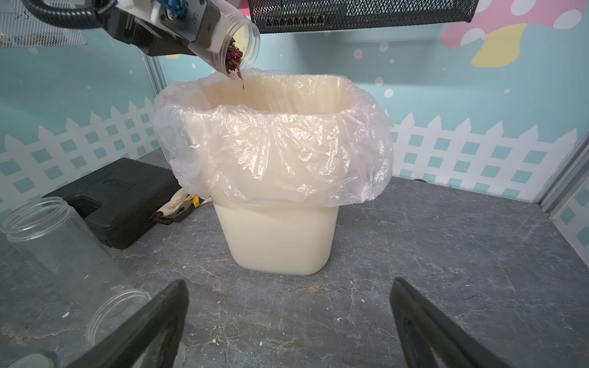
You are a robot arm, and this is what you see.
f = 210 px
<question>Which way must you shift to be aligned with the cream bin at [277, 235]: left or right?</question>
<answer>left</answer>
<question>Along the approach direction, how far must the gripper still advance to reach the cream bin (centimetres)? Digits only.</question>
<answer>15.9</answer>
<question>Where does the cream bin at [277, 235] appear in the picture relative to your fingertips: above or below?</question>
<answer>above</answer>
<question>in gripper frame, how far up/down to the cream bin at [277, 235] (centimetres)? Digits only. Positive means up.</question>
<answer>-10.5</answer>
